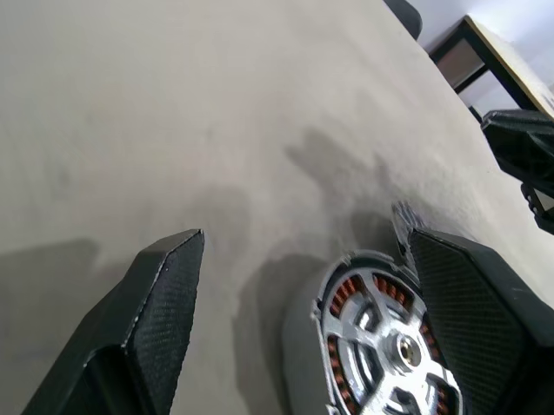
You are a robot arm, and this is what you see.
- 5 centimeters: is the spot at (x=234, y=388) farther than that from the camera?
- Yes.
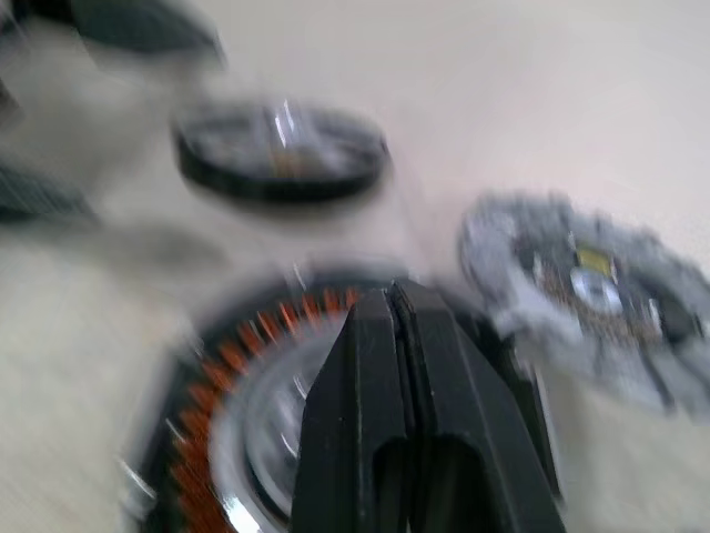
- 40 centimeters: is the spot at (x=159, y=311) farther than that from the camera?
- No.
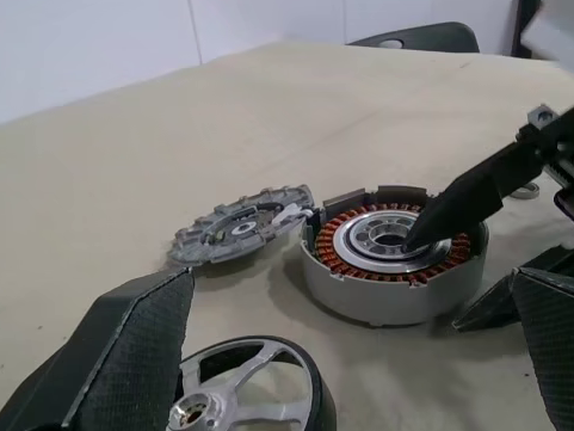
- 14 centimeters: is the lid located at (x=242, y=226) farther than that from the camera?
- Yes.
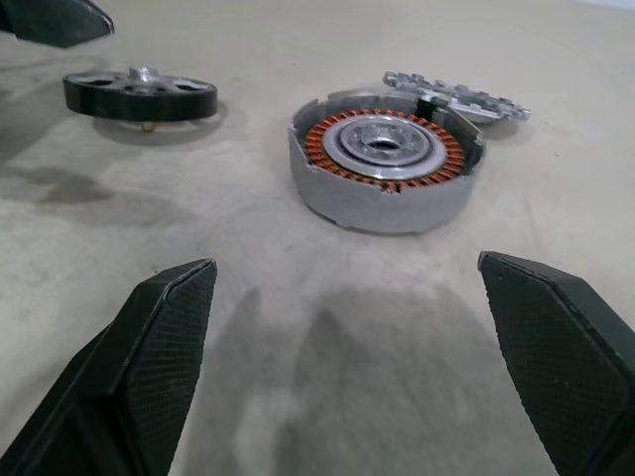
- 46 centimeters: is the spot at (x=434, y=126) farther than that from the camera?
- No.
